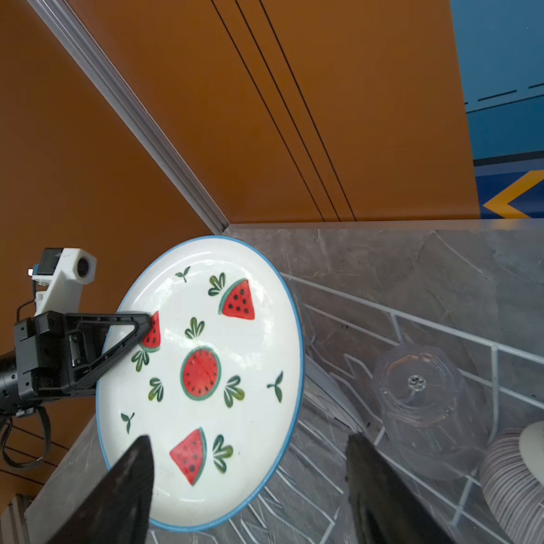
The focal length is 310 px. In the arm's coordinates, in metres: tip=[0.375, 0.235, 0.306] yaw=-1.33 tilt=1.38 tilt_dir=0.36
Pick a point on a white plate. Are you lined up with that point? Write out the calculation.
White plate: pixel (230, 414)
Going straight down, the gripper lands: below the picture
Offset right in the picture: about -0.073 m
Offset up in the picture: about 0.071 m
Picture right, in the arm's axes = (cos(yaw), sin(yaw)) = (cos(-1.33), sin(-1.33)) = (0.238, -0.971)
Picture up, in the arm's axes = (-sin(yaw), cos(yaw)) = (0.971, 0.238)
Move = offset right * picture right + offset up * picture up = -0.073 * (0.238, -0.971) + 0.071 * (0.971, 0.238) = (0.052, 0.088) m
New position = tip + move = (0.375, 0.235) + (0.052, 0.088) = (0.427, 0.323) m
Distance to move = sqrt(0.052^2 + 0.088^2) = 0.102 m
Lined up (within 0.02 m)? 0.102 >= 0.02, so no
